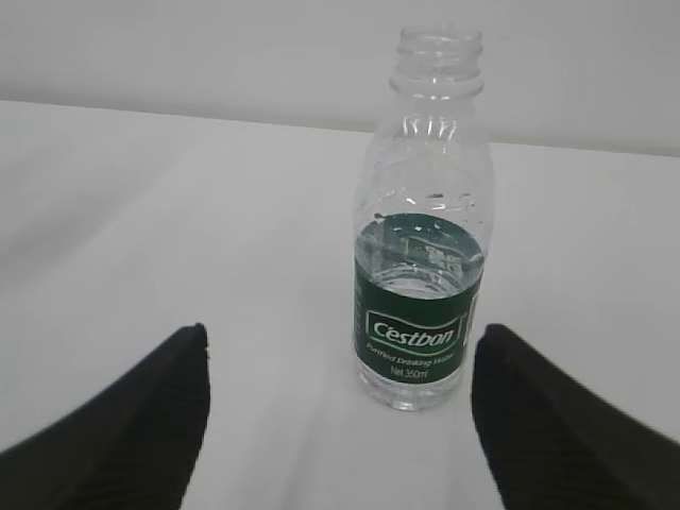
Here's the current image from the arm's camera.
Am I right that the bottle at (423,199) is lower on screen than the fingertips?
no
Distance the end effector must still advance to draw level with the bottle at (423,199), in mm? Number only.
86
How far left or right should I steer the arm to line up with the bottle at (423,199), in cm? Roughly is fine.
3 right
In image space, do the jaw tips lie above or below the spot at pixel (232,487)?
above
